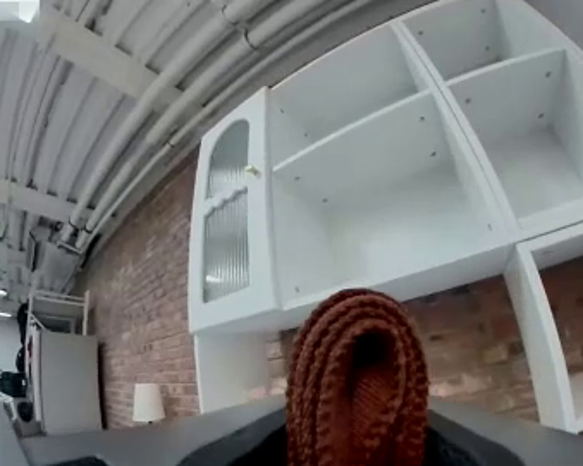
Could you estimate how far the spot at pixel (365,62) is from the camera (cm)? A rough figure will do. 67
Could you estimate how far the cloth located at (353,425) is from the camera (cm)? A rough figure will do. 6
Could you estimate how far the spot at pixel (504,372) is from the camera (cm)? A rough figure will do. 41
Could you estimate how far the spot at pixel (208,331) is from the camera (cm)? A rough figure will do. 62
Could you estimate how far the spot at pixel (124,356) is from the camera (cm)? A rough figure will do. 169
